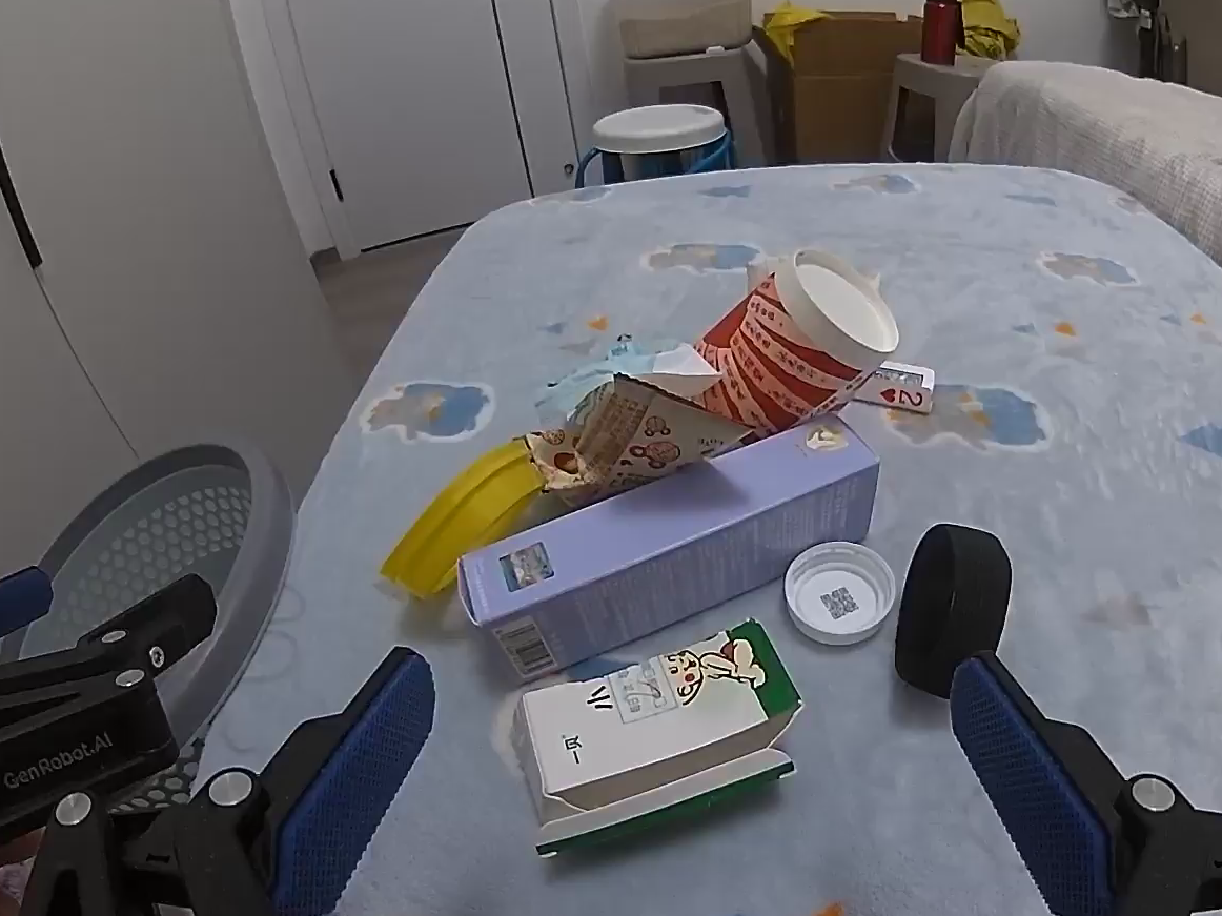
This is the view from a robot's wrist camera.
Seen from the wrist camera, is moving the purple box near [596, 578] toward the red paper cup a move to the right or to the left?
[a] right [b] left
a
the move from the small green-and-white carton near [654, 740] to the purple box near [596, 578] in camera left/right, up/down, forward/back?
[a] left 1.9 cm / up 4.3 cm / forward 2.7 cm [b] left 1.9 cm / down 4.3 cm / forward 2.7 cm
a
Compared with 2 cm, is the purple box near [596, 578] wider?
[a] Yes [b] No
a
If the purple box near [596, 578] is your reference, is the red paper cup up or down in this image?
[a] up [b] down
a
